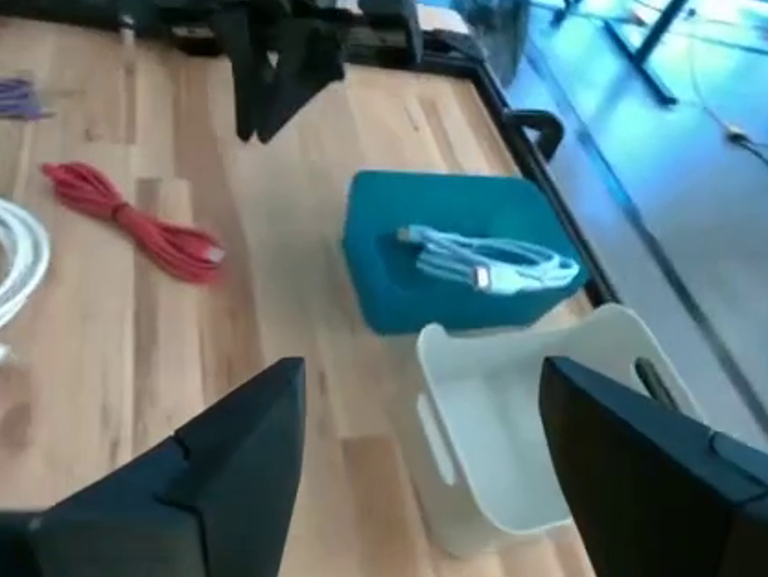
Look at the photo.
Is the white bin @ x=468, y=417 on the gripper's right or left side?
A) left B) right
B

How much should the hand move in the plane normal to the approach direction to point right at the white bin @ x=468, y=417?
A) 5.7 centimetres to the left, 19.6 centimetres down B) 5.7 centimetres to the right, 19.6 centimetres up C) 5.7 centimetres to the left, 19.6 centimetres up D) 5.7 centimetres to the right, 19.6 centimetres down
D

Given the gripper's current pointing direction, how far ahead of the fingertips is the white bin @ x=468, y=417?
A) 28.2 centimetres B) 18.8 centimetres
A

